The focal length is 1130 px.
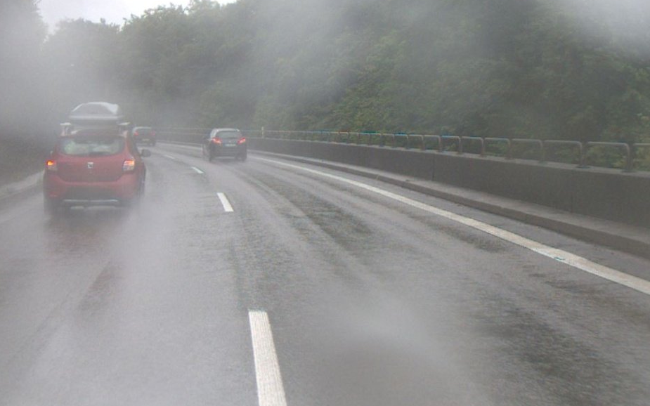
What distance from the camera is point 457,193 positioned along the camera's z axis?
942 inches

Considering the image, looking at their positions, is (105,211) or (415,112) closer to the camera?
(105,211)

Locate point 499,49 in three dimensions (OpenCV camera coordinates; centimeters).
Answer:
(638, -538, 4208)

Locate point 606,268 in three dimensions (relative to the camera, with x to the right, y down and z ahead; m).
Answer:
(3.09, 0.67, 12.91)

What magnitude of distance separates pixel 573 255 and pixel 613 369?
6.59 metres

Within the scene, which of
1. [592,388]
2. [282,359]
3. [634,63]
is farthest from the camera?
[634,63]

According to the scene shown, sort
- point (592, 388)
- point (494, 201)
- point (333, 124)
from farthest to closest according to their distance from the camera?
point (333, 124), point (494, 201), point (592, 388)

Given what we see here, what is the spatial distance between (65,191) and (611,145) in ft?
62.5

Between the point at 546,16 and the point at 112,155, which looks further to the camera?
the point at 546,16

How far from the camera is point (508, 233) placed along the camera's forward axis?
674 inches

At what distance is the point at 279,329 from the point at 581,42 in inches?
1074

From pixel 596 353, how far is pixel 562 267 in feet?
17.2

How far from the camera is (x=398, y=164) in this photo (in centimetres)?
3474

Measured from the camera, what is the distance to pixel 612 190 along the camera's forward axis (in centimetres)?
1752

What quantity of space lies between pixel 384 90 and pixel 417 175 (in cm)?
2997

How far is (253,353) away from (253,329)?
83 cm

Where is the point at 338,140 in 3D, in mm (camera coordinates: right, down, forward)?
(823, -3824, 72780)

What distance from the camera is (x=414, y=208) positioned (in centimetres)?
2228

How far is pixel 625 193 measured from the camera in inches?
657

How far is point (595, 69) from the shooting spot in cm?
3418

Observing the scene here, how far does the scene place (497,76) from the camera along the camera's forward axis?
4162cm

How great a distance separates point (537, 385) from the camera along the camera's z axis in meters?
7.04

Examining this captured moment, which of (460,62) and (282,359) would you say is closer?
(282,359)
